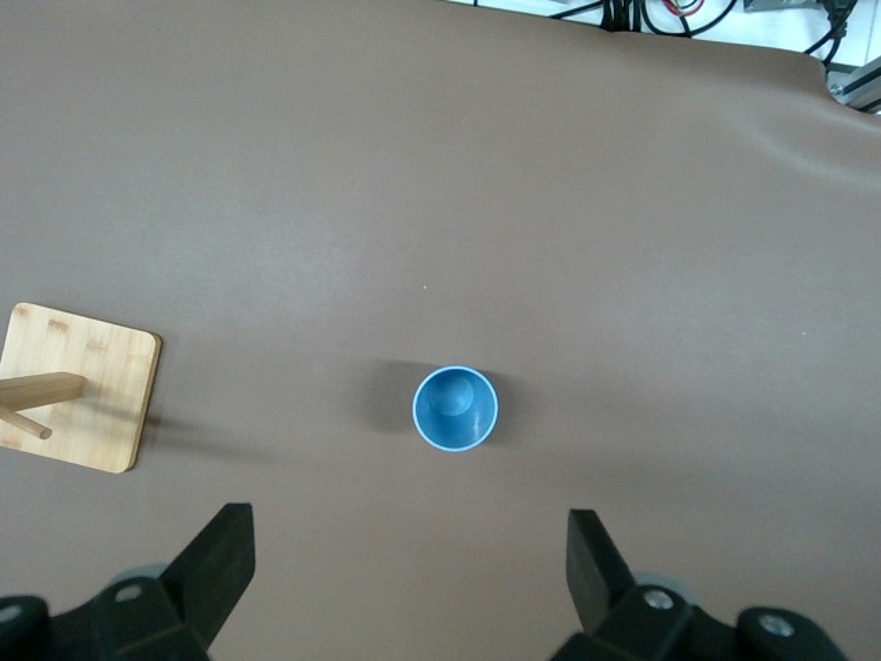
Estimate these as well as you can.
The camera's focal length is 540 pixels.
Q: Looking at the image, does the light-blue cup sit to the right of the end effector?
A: yep
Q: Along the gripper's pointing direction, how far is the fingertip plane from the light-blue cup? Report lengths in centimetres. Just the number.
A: 42.4
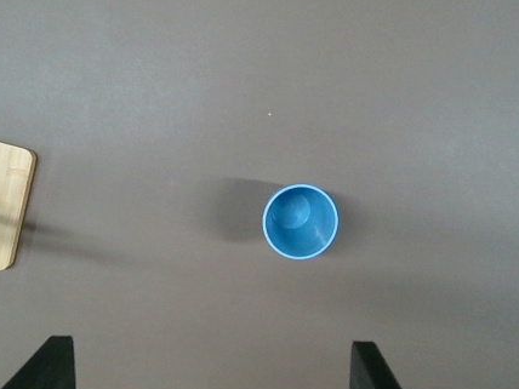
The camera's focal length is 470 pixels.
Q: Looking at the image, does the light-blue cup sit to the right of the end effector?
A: yep
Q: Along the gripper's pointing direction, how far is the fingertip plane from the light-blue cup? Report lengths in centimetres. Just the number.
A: 42.6
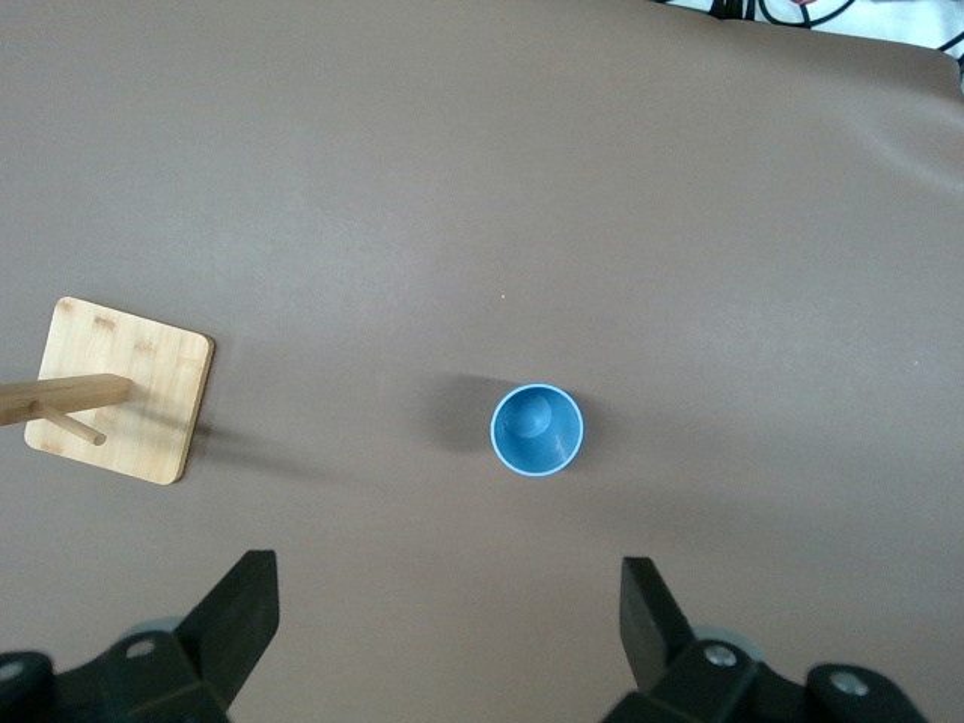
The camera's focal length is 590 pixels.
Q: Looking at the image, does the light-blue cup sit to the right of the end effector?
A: yep
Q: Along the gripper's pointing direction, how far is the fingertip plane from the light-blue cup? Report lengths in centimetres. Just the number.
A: 42.9
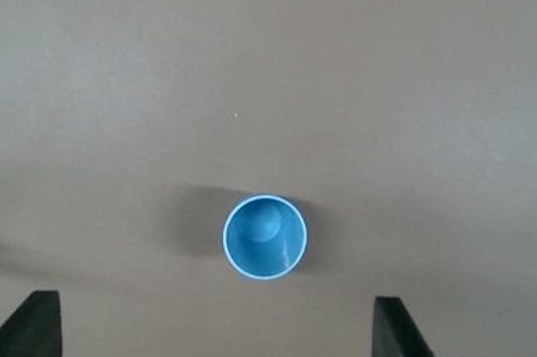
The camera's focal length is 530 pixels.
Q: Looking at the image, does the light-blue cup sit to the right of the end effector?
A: yep
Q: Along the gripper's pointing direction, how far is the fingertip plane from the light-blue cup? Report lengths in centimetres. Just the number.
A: 42.4
